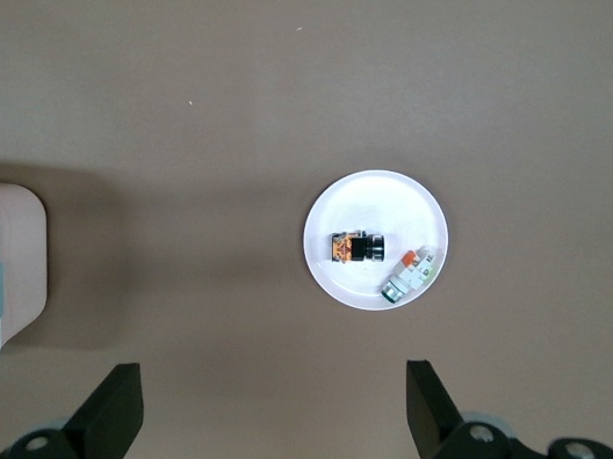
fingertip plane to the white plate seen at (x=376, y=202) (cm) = 42.3
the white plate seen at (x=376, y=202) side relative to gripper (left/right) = right
